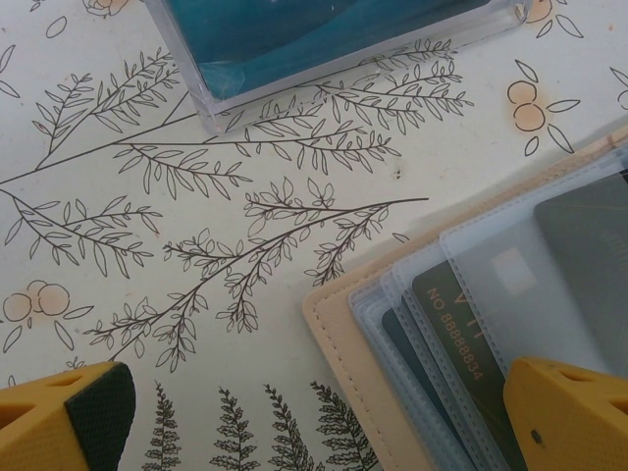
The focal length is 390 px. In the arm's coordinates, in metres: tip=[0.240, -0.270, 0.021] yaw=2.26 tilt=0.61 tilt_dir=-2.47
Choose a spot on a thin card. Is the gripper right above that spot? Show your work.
Thin card: at (437, 288)
Spot straight below the gripper: (317, 368)
Offset right in the image ≈ 0.031 m
Offset up in the image ≈ 0.021 m
Image right, in the arm's axes = (cos(yaw), sin(yaw)) = (cos(2.26), sin(2.26)) = (-0.636, 0.772)
Image up, in the arm's axes = (-sin(yaw), cos(yaw)) = (-0.772, -0.636)
Move = offset right × image right + offset up × image up = 0.031 × (-0.636, 0.772) + 0.021 × (-0.772, -0.636) = (-0.036, 0.011) m
Target = tip + move = (0.240, -0.270) + (-0.036, 0.011) = (0.204, -0.259) m
Distance to move = √((-0.036)² + 0.011²) = 0.038 m
Lined up (within 0.02 m)? 0.038 ≥ 0.02, so no
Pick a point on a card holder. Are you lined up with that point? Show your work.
Card holder: at (374, 313)
Spot straight below the gripper: (317, 368)
Offset right in the image ≈ 0.016 m
Offset up in the image ≈ 0.015 m
Image right, in the arm's axes = (cos(yaw), sin(yaw)) = (cos(2.26), sin(2.26)) = (-0.636, 0.772)
Image up, in the arm's axes = (-sin(yaw), cos(yaw)) = (-0.772, -0.636)
Move = offset right × image right + offset up × image up = 0.016 × (-0.636, 0.772) + 0.015 × (-0.772, -0.636) = (-0.022, 0.003) m
Target = tip + move = (0.240, -0.270) + (-0.022, 0.003) = (0.218, -0.267) m
Distance to move = √((-0.022)² + 0.003²) = 0.022 m
Lined up (within 0.02 m)? 0.022 ≥ 0.02, so no
